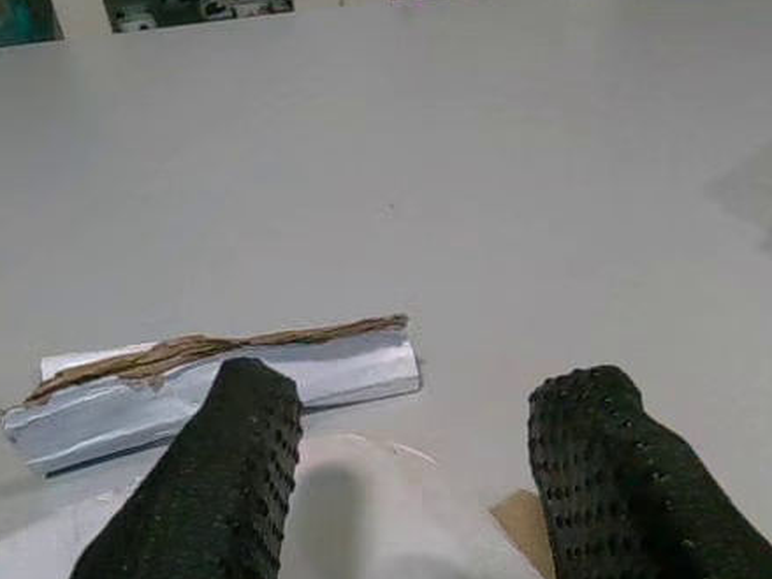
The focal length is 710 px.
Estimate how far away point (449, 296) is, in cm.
20.5
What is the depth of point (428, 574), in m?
0.128
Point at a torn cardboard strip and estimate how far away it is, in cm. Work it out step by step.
Position in the image: (102, 405)
Opposite edges: (3, 425), (407, 335)
Size in pixels = sqrt((407 - 3)^2 + (425 - 335)^2) = 414 px
Real size ≈ 9.8 cm
Distance = focal length * real size / size in pixels = 710 * 9.8 / 414 = 16.8 cm
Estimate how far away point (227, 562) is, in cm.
6.3
